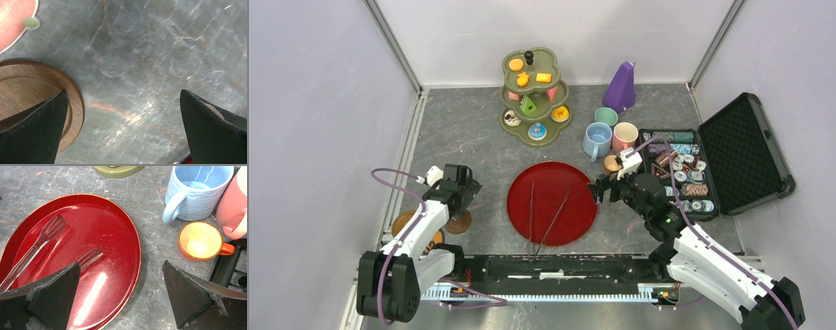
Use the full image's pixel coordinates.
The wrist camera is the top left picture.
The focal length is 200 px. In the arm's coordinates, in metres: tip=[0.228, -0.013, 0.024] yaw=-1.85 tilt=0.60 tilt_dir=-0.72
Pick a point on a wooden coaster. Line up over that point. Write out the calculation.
Wooden coaster: pixel (16, 97)
Going straight down, the gripper lands at: (115, 85)
Error right in the picture ~ -0.077 m
Error up in the picture ~ 0.002 m
Picture right, in the arm's axes = (cos(yaw), sin(yaw)) = (cos(-1.85), sin(-1.85)) = (-0.276, -0.961)
Picture up, in the arm's axes = (-sin(yaw), cos(yaw)) = (0.961, -0.276)
Move = error right * picture right + error up * picture up = -0.077 * (-0.276, -0.961) + 0.002 * (0.961, -0.276) = (0.023, 0.073) m
New position = tip + move = (0.228, -0.013) + (0.023, 0.073) = (0.251, 0.060) m
Distance to move = sqrt(0.023**2 + 0.073**2) = 0.077 m
Already lined up (within 0.02 m)? 0.077 >= 0.02, so no
